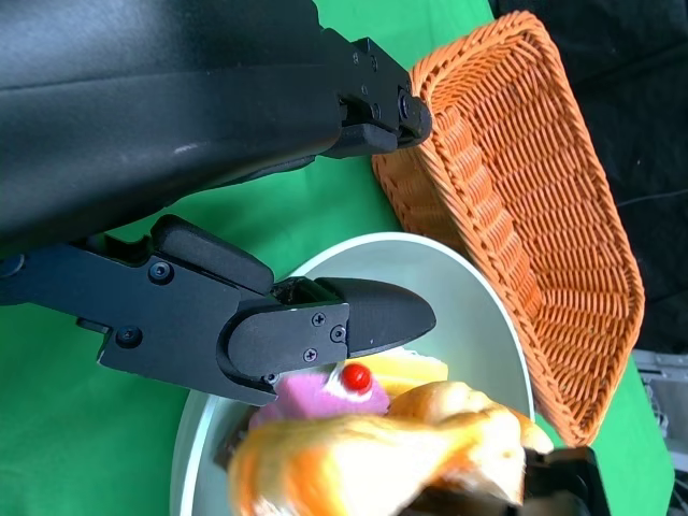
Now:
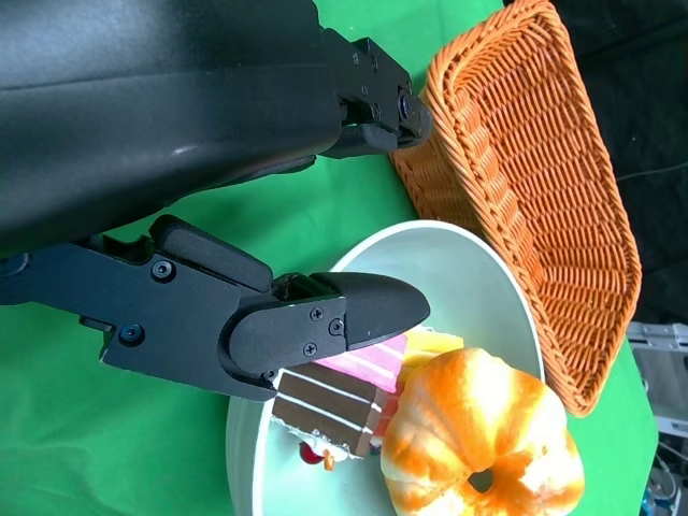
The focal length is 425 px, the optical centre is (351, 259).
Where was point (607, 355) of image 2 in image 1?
[608, 383]
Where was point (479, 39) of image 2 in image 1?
[461, 52]
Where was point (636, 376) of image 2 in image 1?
[648, 408]
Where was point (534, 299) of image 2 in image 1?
[523, 320]
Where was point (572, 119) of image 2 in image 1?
[565, 137]
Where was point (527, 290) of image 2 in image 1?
[515, 311]
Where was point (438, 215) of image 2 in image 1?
[424, 232]
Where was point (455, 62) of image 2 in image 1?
[433, 74]
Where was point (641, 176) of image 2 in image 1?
[648, 200]
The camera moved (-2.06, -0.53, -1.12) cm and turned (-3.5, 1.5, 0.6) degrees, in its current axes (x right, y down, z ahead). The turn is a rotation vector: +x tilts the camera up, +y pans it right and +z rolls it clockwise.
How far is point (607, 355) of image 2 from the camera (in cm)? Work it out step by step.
In image 1: (608, 383)
Lens distortion: small
Without the rotation = (608, 383) rotated by (3.5, -1.5, -0.6) degrees = (590, 351)
Disparity in x = 590 - 607 = -17 px
Pixels from centre = 590 - 351 = 239 px
Depth = (focal length * move right - pixels from centre * move ahead) / disparity = (425 * (-2.06) - 239 * (-1.12)) / (-17) = (-875.5 - (-267.68)) / (-17) = -607.82 / (-17) = 35.8 cm
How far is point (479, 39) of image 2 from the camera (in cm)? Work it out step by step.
In image 1: (461, 52)
Lens distortion: small
Without the rotation = (461, 52) rotated by (3.5, -1.5, -0.6) degrees = (450, 19)
Disparity in x = 450 - 479 = -29 px
Pixels from centre = 450 - 351 = 99 px
Depth = (focal length * move right - pixels from centre * move ahead) / disparity = (425 * (-2.06) - 99 * (-1.12)) / (-29) = (-875.5 - (-110.88)) / (-29) = -764.62 / (-29) = 26.4 cm
